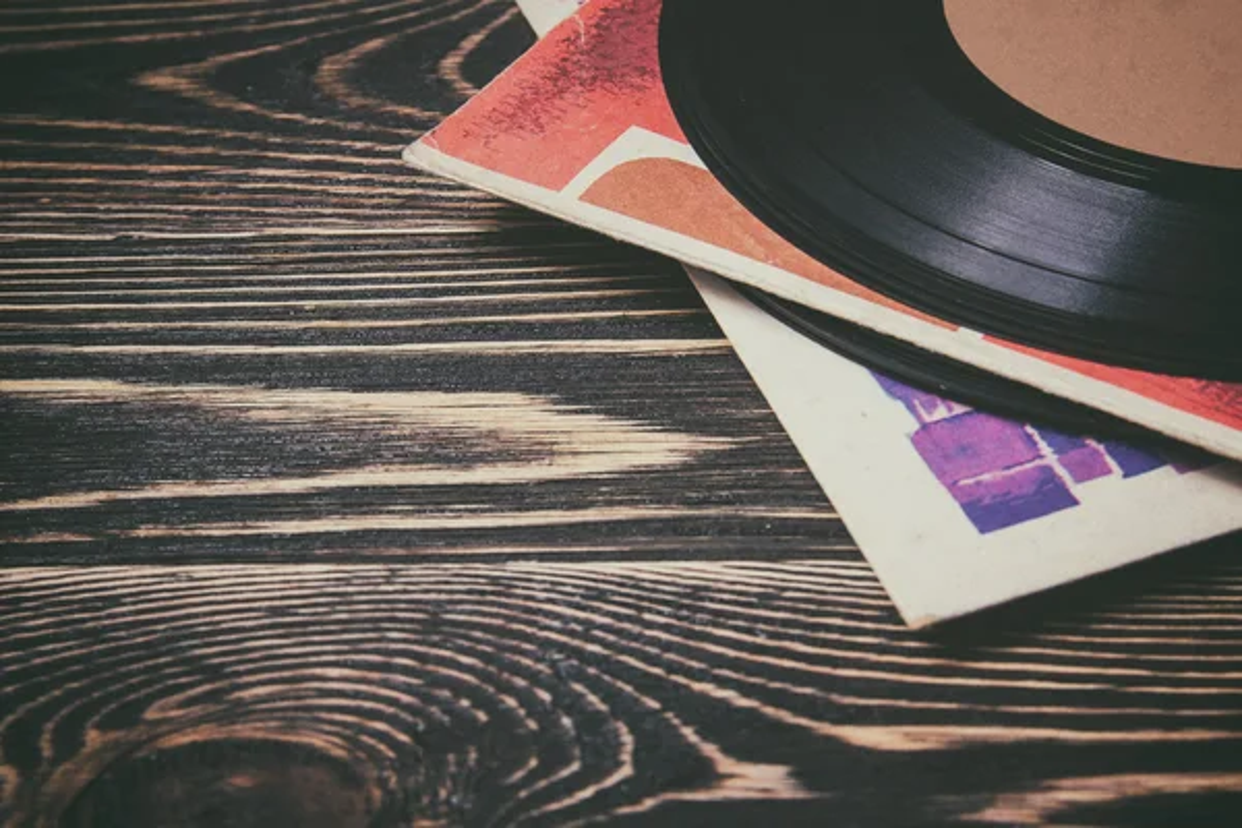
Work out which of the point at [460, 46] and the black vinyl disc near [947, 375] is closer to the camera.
the black vinyl disc near [947, 375]

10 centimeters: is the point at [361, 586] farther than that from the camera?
yes

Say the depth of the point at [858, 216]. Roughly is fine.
22 centimeters

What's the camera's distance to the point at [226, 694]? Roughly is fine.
20 centimeters

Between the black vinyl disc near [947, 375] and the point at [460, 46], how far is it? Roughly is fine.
12 centimeters

